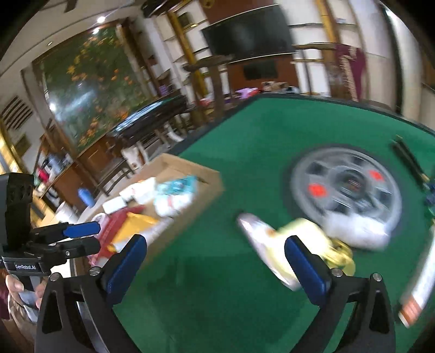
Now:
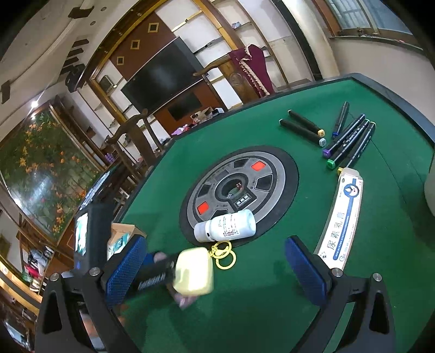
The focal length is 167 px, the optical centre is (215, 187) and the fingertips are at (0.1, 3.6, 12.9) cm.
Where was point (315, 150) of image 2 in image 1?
[418, 191]
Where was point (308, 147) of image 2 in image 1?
[413, 184]
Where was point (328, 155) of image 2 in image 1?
[430, 204]
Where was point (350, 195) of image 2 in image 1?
out of view
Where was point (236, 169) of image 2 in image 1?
[353, 165]
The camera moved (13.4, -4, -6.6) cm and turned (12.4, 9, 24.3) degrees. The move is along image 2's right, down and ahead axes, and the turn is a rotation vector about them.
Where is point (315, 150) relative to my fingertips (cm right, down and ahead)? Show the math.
In image 1: (418, 191)
Lens distortion: too large to triangulate
Estimated depth ≈ 24.1 cm
Right of the camera ≈ 17.0 cm
Down from the camera ≈ -6.3 cm
Offset = (right, down, depth) − fingertips = (17.0, -6.3, 24.1) − (0.1, 3.6, 12.9) = (16.9, -9.9, 11.2) cm
Between the fingers? no
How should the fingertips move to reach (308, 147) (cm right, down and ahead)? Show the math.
In image 1: (413, 184)
Lens distortion: too large to triangulate
Estimated depth ≈ 25.5 cm
Right of the camera ≈ 16.6 cm
Down from the camera ≈ -7.2 cm
Offset = (right, down, depth) − fingertips = (16.6, -7.2, 25.5) − (0.1, 3.6, 12.9) = (16.5, -10.8, 12.6) cm
Between the fingers? no
